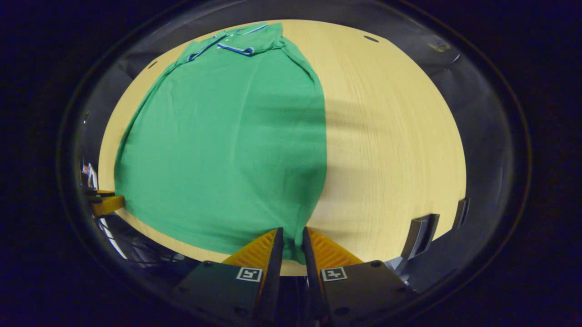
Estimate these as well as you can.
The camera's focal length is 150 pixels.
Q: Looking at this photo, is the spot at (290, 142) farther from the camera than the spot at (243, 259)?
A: Yes.
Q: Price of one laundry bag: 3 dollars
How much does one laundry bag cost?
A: One laundry bag costs 3 dollars.
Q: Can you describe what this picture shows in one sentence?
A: A gripper with orange and black fingers is at the edge of a piece of green fabric lying on a light wood-look table, seen through a wide-angle lens.
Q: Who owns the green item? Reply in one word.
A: Unknown
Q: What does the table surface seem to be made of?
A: Wood or wood-look laminate
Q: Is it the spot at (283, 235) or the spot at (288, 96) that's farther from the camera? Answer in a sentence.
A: That's the spot at (288, 96).
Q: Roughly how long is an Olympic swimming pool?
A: An Olympic swimming pool is 50 metres long.
